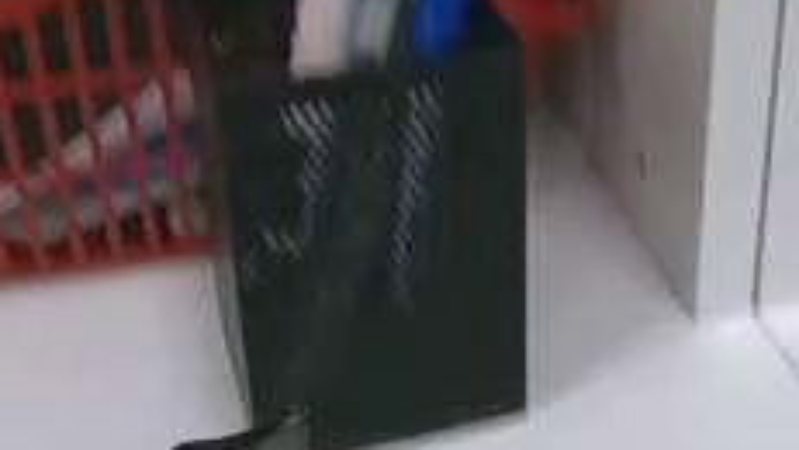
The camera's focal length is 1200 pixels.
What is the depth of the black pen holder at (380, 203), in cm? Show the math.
Physical size ≈ 7.3 cm
Edge pixels: (212, 224), (524, 187)
Apparent size = sqrt((524 - 212)^2 + (224 - 187)^2) = 314 px
Distance from the camera = focal length * physical size / apparent size = 1200 * 7.3 / 314 = 27.9 cm
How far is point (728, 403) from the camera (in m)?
0.32
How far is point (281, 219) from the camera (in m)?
0.27
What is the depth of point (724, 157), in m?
0.33
